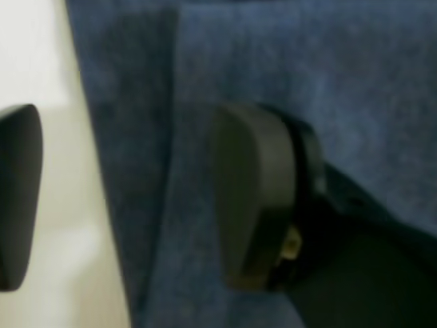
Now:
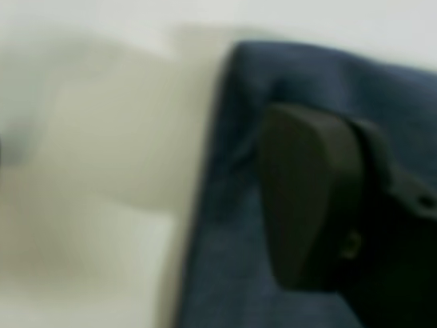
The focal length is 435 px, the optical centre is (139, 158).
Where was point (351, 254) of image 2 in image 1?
on the gripper
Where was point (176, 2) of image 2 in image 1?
out of view
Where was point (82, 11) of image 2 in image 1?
out of view
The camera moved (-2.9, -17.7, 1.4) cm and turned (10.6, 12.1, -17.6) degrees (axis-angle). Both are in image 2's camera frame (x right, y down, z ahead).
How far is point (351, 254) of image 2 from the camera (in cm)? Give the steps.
Match in image 1: it moves with the camera, so can't triangulate
Estimated depth ~ 7.8 cm
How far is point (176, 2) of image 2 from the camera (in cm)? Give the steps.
Match in image 1: out of view, so can't triangulate
Estimated depth ~ 12.8 cm
